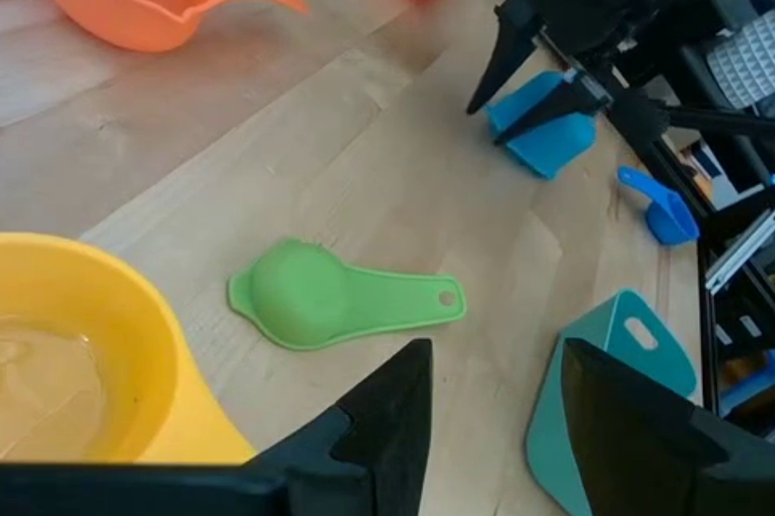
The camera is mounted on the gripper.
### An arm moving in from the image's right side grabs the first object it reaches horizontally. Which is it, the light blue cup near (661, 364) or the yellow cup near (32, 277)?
the light blue cup

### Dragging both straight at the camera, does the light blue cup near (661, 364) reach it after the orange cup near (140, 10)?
yes

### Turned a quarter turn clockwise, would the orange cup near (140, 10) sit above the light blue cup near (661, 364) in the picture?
yes

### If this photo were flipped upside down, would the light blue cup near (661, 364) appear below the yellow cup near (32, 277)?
no

